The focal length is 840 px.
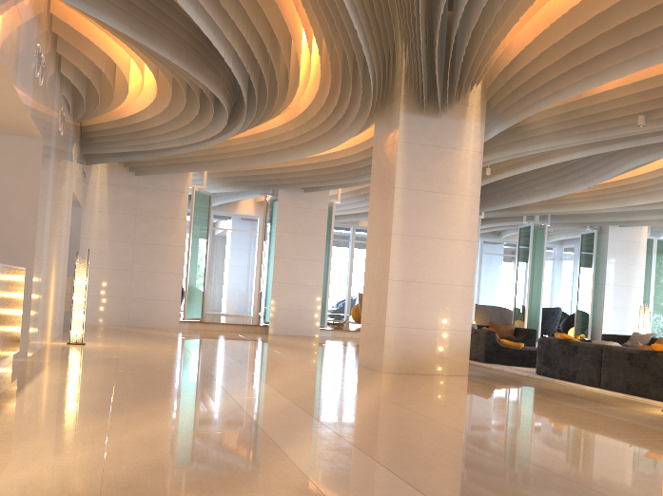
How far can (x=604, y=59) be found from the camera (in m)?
8.87

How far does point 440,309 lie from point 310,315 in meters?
9.59

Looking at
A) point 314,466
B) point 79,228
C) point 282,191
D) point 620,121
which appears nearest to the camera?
point 314,466

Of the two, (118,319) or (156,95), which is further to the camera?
(118,319)

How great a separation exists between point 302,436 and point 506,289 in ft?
83.8

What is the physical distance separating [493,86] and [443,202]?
169cm

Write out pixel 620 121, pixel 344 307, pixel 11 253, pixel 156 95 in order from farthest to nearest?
1. pixel 344 307
2. pixel 156 95
3. pixel 620 121
4. pixel 11 253

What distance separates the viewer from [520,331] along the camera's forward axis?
740 inches

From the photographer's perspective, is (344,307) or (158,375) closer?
(158,375)

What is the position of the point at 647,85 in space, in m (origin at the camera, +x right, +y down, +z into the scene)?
(3.95, -2.04, 10.37)

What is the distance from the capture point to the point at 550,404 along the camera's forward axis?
28.0ft

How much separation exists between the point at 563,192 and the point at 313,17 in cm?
972

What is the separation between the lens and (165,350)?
13029 mm

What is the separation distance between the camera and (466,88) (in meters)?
11.4

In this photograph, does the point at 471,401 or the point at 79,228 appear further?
the point at 79,228

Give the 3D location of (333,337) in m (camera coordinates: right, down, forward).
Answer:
(0.05, 2.23, 20.90)

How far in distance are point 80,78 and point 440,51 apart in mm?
5460

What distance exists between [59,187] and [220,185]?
888 centimetres

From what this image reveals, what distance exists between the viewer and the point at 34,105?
9355 mm

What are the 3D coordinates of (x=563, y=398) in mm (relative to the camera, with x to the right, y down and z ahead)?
(2598, 1688, 9195)

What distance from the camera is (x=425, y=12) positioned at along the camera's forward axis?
27.2 feet

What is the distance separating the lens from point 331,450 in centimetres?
517

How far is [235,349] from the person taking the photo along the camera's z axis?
46.8ft
